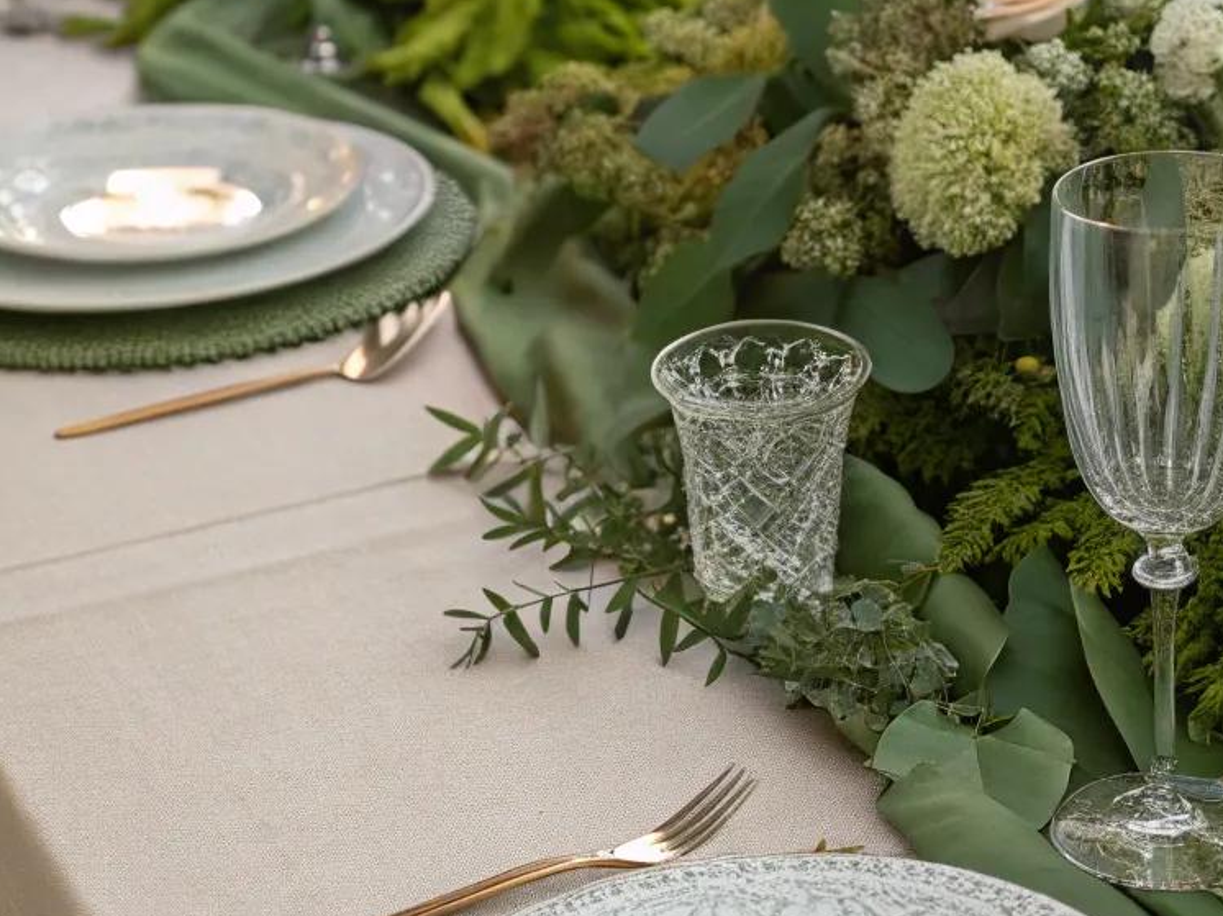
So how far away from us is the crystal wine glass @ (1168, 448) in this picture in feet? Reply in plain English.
I'd estimate 4.5 ft.
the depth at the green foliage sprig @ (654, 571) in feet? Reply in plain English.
About 5.2 ft.
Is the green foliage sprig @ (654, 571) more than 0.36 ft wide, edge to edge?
no
